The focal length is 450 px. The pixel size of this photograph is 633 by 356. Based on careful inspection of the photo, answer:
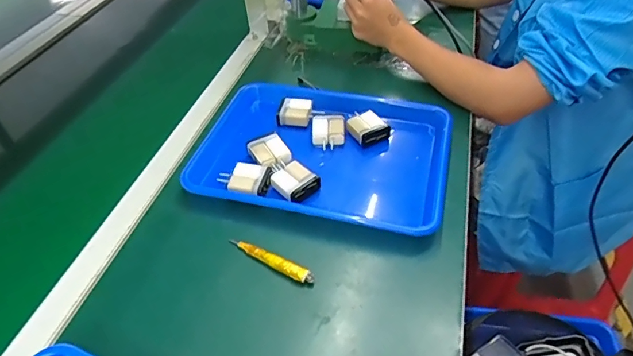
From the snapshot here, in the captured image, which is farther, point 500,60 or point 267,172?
point 500,60

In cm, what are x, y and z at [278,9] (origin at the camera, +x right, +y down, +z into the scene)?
(-7.3, -32.7, 87.7)

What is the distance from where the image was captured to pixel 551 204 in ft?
2.725

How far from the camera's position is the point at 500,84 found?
2.257 ft

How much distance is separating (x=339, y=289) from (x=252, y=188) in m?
0.173

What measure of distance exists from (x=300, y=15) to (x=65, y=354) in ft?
2.288

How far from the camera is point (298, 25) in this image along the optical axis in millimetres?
890

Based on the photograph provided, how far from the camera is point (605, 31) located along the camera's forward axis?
572 mm

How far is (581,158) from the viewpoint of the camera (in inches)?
30.25

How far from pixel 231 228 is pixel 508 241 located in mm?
624

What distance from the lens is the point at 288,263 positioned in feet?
1.666

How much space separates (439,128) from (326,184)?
195 millimetres

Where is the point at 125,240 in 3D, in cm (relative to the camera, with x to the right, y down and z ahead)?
(-23.4, 7.7, 55.4)

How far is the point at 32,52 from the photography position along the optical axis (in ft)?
2.976

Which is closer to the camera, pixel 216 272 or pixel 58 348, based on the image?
pixel 58 348

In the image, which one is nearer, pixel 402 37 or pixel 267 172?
pixel 267 172

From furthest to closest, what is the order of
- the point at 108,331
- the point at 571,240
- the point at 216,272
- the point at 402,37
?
the point at 571,240 → the point at 402,37 → the point at 216,272 → the point at 108,331

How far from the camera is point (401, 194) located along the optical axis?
1.997 feet

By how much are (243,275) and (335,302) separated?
111 mm

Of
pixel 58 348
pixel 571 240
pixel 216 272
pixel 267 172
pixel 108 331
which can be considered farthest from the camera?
pixel 571 240

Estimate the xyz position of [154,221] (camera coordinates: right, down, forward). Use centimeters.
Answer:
(-20.6, 5.5, 57.3)

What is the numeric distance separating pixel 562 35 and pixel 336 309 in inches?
17.87

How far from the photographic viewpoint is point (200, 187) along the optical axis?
579 millimetres
